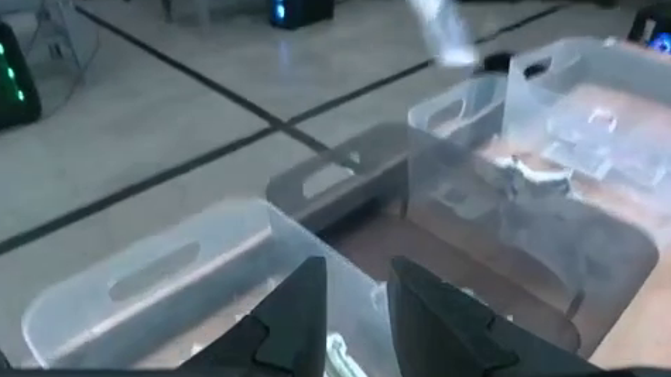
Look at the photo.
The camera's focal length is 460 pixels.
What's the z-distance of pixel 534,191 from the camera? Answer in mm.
About 296 mm.
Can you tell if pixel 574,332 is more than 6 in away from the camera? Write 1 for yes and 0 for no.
1
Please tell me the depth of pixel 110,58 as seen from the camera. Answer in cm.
About 274.9 cm.
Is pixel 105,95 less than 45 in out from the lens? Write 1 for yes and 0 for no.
0
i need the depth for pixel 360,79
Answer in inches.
About 98.6 in.
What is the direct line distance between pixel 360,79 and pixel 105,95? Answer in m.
About 1.352 m.
